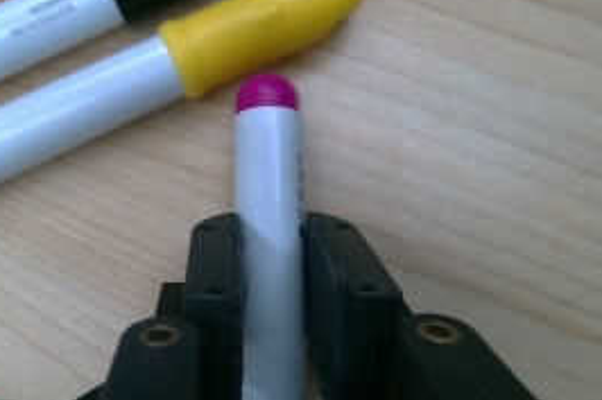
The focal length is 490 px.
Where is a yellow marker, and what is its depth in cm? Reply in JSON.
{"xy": [91, 107], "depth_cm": 10.8}
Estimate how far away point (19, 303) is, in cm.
11.4
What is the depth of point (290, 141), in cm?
9.0
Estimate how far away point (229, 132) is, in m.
0.12
